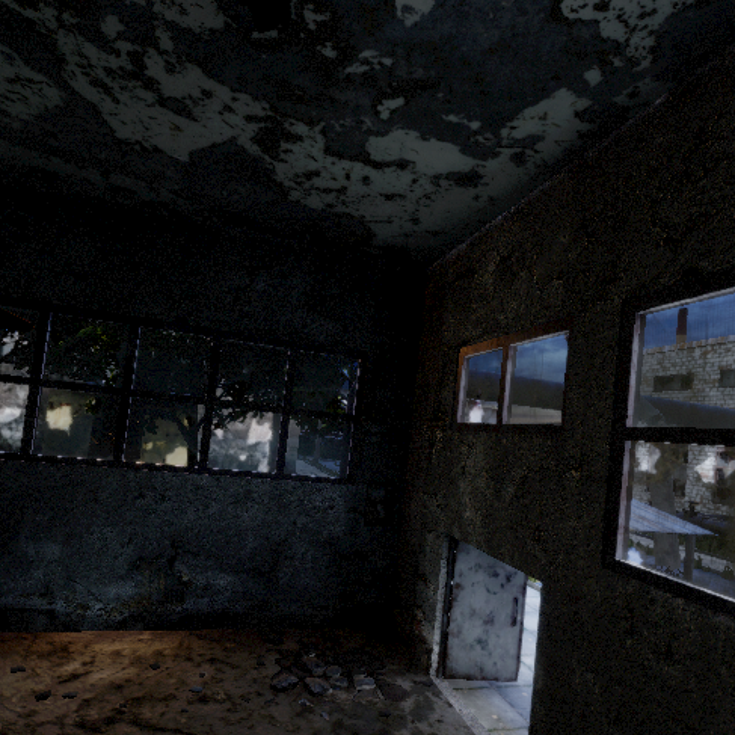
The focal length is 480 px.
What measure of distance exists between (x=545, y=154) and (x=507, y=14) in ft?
6.37

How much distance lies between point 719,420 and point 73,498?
14.8m

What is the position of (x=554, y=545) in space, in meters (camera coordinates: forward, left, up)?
(4.89, -1.95, -1.88)

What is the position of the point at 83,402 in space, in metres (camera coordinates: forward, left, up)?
(27.26, 16.08, -2.12)

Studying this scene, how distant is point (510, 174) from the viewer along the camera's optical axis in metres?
6.12

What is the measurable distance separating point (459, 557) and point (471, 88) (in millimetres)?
6073

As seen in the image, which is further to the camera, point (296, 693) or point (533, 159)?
point (296, 693)

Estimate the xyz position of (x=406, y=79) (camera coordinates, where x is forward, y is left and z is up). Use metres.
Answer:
(4.76, -0.36, 2.65)

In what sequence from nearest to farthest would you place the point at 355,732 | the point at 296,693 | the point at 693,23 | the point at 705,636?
1. the point at 705,636
2. the point at 693,23
3. the point at 355,732
4. the point at 296,693

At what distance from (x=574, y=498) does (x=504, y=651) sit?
388 centimetres

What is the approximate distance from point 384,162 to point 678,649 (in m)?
5.75

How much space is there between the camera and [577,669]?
431 cm

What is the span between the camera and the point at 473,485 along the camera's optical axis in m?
6.67

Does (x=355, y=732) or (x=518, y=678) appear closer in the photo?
(x=355, y=732)

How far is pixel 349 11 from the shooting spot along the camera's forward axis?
4.11 m

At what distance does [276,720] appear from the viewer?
18.1 feet

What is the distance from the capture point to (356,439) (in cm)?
892

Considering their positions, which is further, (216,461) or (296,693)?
(216,461)

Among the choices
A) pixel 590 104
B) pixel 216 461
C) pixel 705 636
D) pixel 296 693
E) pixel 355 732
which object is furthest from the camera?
pixel 216 461

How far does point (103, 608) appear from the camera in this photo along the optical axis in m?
7.41

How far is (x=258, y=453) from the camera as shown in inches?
1190

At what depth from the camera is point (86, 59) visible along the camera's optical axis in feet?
16.3

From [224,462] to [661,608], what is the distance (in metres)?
28.6
